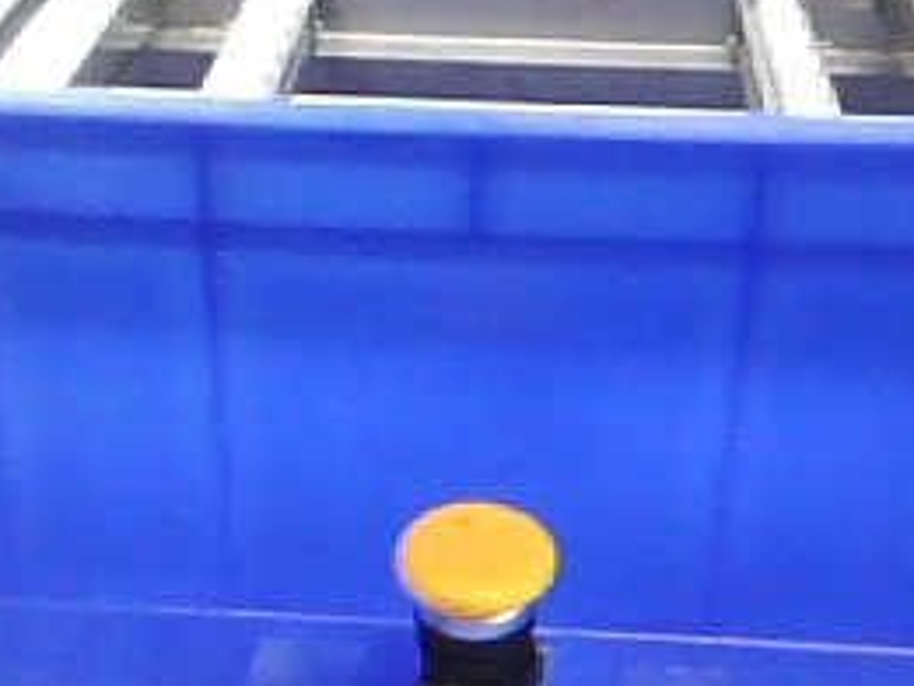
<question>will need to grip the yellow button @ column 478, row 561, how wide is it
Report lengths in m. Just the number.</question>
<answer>0.037</answer>
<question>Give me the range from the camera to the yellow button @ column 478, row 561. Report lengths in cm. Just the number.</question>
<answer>39.5</answer>
